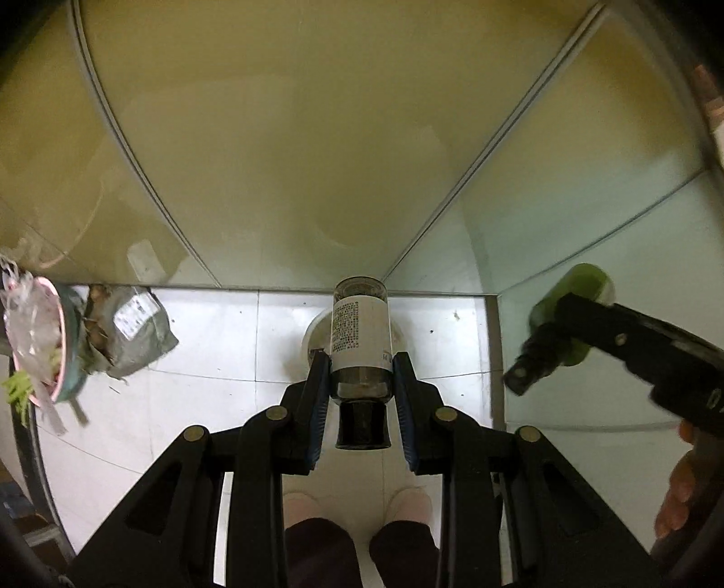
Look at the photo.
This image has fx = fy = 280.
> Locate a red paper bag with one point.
I don't see the red paper bag anywhere in the frame.
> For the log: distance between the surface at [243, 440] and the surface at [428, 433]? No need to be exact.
I get 5 centimetres.
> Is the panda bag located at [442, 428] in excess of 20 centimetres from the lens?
I can't answer that: there isn't a panda bag in the photo.
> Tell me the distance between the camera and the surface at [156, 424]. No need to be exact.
Its depth is about 45 centimetres.
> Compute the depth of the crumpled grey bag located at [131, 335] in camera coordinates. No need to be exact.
The depth is 46 centimetres.
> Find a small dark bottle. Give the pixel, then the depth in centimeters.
[360, 326], 12 centimetres
